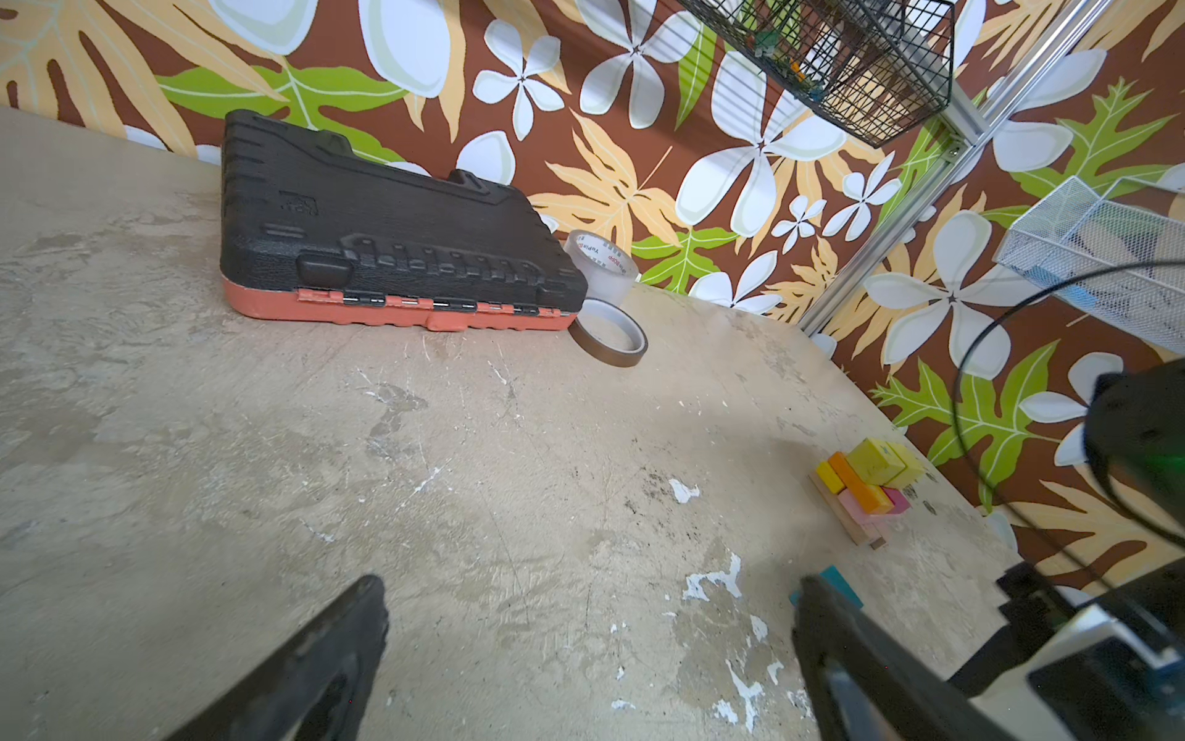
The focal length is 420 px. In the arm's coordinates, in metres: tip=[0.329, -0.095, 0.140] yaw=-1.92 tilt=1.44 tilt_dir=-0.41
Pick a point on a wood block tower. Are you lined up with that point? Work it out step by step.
Wood block tower: at (866, 488)
Spot straight below the gripper: below the image
Offset right in the image ≈ 0.327 m
Offset up in the image ≈ 0.206 m
Image right, in the arm's axes = (cos(yaw), sin(yaw)) = (cos(-1.92), sin(-1.92)) = (-0.342, -0.940)
Image up, in the arm's axes = (-sin(yaw), cos(yaw)) = (0.940, -0.342)
Move = offset right × image right + offset up × image up = 0.327 × (-0.342, -0.940) + 0.206 × (0.940, -0.342) = (0.082, -0.378) m
Goal = tip + move = (0.329, -0.095) + (0.082, -0.378) = (0.411, -0.473) m
Length of the move = √(0.082² + (-0.378)²) = 0.387 m
Lined up (within 0.02 m)? 0.387 ≥ 0.02, so no
